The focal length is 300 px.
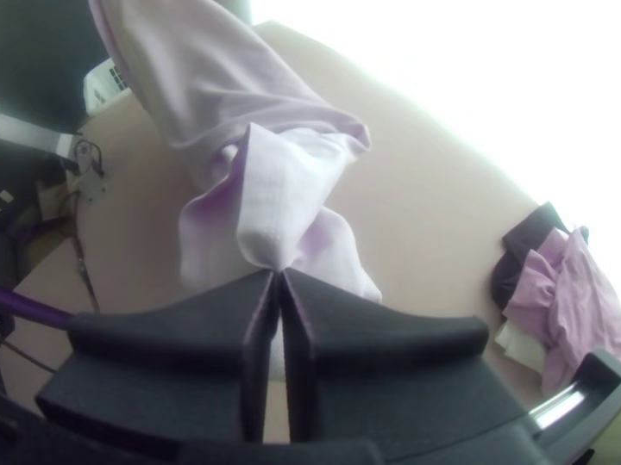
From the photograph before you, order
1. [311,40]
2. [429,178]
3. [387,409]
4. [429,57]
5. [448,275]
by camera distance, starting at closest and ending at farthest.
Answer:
[387,409]
[448,275]
[429,178]
[429,57]
[311,40]

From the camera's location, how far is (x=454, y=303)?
1.313ft

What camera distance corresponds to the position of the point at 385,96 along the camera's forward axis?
22.72 inches

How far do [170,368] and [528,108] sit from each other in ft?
2.262

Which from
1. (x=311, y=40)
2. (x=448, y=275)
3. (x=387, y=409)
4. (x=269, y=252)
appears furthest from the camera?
(x=311, y=40)

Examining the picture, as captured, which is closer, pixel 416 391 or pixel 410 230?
pixel 416 391

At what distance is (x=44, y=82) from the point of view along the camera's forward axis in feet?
2.061

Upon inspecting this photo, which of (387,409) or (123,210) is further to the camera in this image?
(123,210)

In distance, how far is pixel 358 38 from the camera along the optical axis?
697mm

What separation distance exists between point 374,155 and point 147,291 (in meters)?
0.460

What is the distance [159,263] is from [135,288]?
6.1 cm

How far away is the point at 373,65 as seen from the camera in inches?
24.73

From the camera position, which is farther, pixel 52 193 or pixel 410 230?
pixel 52 193

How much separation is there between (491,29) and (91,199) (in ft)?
3.001

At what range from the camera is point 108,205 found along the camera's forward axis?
1.642 ft

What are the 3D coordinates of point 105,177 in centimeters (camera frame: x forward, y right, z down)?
(53.1, -44.8, -11.0)

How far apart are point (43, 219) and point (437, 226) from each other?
844mm

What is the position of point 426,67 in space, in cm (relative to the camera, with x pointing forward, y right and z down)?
(59.9, 29.4, -38.8)

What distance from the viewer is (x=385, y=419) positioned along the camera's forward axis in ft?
0.109

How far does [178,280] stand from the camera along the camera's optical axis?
43.8cm

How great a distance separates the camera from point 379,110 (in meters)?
0.559

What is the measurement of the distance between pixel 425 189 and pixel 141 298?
512 mm

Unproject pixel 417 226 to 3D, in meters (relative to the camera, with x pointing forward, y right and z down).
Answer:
(0.453, 0.172, -0.006)
